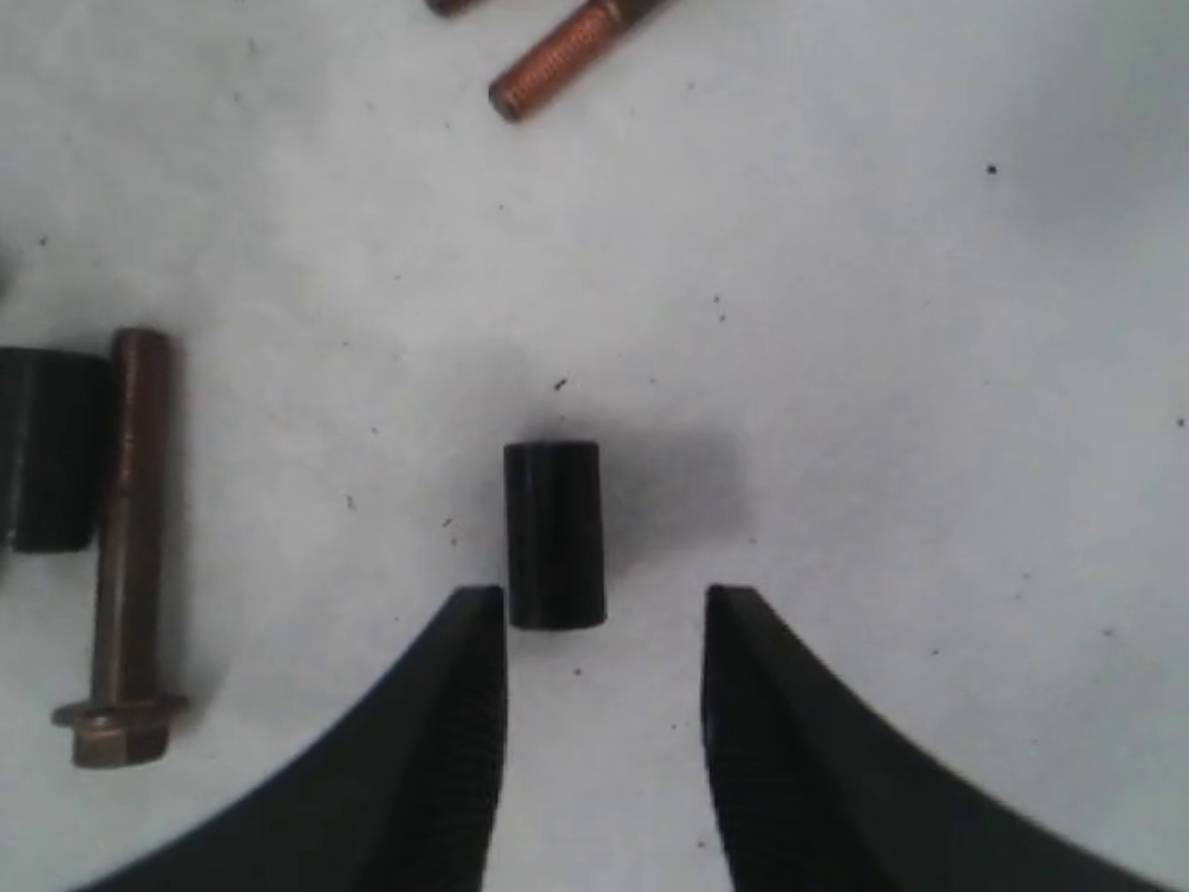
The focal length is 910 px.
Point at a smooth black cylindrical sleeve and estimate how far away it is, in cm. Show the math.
Location: (554, 532)
Edges: (551, 440), (558, 630)
Size in the image = √((558 - 551)² + (630 - 440)²) = 190 px
Actual size ≈ 3.3 cm
Distance = focal length × actual size / size in the image = 910 × 3.3 / 190 = 15.8 cm
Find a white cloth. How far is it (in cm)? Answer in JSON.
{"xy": [892, 335], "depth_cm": 19.2}
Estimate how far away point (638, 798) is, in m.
0.173
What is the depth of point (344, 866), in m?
0.062
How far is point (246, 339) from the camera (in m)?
0.170
